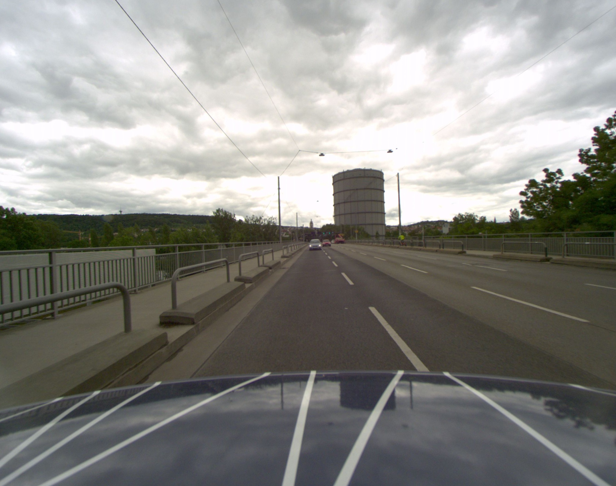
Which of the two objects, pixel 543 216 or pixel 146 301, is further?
pixel 543 216

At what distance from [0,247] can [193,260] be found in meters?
43.0

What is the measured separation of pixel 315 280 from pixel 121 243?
171 ft

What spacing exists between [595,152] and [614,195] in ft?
13.1

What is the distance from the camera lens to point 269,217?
4450cm

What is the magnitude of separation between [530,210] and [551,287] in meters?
15.7

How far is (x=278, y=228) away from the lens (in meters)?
42.3

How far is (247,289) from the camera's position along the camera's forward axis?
26.7 ft

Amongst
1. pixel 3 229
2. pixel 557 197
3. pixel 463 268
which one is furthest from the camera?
pixel 3 229

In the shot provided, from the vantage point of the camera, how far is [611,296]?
6211 mm

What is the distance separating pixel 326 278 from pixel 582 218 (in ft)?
48.1

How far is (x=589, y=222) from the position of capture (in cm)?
1334

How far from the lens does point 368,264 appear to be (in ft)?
50.9

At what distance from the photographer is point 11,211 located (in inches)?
1552

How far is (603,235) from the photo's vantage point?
43.8 ft

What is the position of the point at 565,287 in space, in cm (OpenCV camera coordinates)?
(761, 131, 749)

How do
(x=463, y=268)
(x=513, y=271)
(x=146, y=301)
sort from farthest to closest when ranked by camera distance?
(x=463, y=268) > (x=513, y=271) > (x=146, y=301)

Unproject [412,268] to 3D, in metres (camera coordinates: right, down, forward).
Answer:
(5.18, 1.26, 12.70)

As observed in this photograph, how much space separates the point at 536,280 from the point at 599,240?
7127 mm

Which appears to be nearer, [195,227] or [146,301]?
[146,301]

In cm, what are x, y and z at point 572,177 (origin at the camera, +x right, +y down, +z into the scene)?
(2020, -501, 1931)

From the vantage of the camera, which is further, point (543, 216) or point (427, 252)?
point (427, 252)

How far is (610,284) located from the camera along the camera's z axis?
299 inches
